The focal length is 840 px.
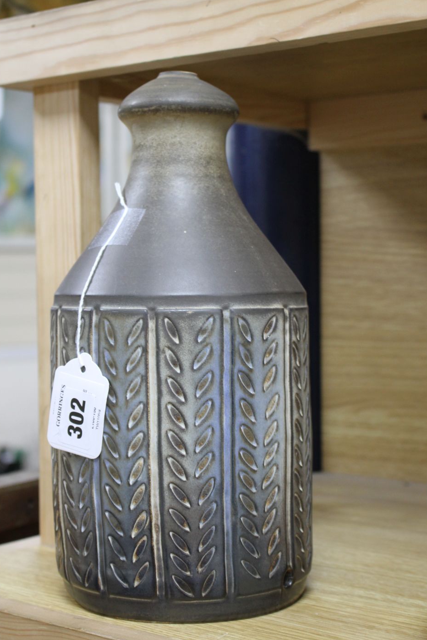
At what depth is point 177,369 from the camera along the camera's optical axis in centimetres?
63

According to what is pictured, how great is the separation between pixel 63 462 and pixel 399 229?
71cm

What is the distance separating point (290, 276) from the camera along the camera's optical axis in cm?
70

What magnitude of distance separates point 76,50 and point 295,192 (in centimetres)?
53

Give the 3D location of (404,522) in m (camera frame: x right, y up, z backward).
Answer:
(0.22, -0.23, -0.96)

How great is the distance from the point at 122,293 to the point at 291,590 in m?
0.28

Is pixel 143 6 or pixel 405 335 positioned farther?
pixel 405 335

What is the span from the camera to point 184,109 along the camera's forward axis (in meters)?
0.68

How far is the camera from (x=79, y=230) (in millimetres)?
833

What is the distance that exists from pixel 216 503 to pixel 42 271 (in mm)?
341

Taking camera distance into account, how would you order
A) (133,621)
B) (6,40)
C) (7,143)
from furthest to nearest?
1. (7,143)
2. (6,40)
3. (133,621)

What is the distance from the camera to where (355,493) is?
1.12 meters

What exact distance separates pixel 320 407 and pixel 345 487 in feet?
0.53

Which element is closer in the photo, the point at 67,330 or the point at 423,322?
the point at 67,330

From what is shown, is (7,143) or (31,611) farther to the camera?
(7,143)

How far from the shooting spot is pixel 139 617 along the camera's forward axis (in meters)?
0.65

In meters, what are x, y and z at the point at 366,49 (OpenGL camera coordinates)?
(0.15, 0.27, -0.84)

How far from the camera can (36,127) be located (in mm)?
869

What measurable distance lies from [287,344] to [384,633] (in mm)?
230

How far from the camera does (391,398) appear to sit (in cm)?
123

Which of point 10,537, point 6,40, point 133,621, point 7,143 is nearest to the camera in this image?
point 133,621

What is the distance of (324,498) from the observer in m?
1.09

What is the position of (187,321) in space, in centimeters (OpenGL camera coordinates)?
(-2, 0, -62)
